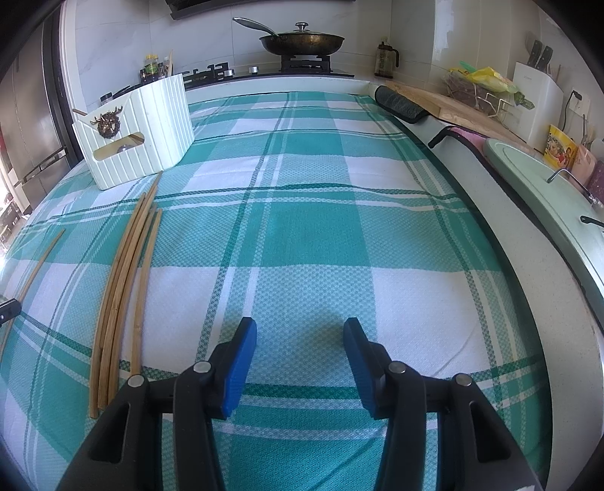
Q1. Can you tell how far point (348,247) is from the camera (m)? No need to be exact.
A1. Roughly 0.16 metres from the viewpoint.

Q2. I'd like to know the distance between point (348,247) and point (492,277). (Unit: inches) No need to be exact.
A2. Straight line: 5 inches.

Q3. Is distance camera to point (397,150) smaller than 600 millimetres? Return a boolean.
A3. true

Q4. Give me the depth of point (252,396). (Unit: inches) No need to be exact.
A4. Maybe 4 inches.

